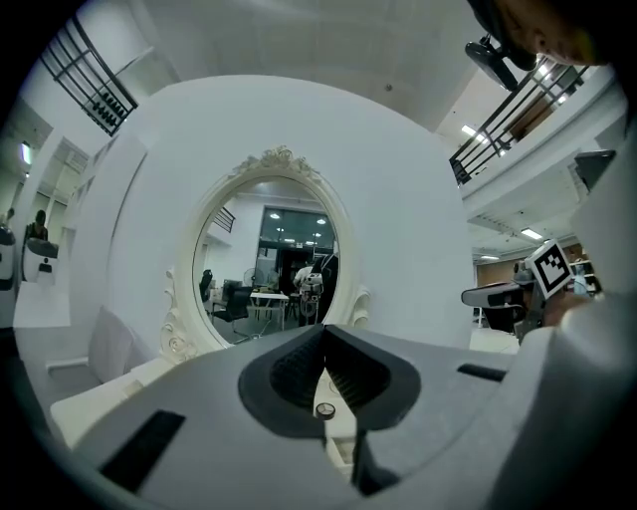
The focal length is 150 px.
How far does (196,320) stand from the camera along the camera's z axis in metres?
0.343

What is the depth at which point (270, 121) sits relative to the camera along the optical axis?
1.656ft

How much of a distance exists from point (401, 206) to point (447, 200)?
0.884ft

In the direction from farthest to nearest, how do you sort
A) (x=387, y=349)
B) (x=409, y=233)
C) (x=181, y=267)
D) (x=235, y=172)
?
1. (x=409, y=233)
2. (x=235, y=172)
3. (x=181, y=267)
4. (x=387, y=349)

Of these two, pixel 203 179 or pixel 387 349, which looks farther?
pixel 203 179

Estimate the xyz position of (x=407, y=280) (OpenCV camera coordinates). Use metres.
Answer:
(0.287, 0.089, 0.451)

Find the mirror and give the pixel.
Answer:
(264, 259)

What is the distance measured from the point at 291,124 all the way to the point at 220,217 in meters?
0.483

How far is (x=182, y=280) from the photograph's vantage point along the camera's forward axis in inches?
14.00

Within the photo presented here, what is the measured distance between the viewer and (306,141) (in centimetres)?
50.6

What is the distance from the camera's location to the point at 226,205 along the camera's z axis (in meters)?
0.459

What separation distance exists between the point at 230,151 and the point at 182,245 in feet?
1.244

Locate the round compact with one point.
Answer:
(323,410)

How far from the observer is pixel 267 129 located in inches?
19.46

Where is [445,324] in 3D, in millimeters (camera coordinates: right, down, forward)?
(459, 261, 427)

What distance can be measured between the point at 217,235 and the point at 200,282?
0.552ft

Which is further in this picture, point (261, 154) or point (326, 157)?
point (326, 157)

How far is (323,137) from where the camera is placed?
531 millimetres

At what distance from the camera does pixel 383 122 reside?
0.596 meters
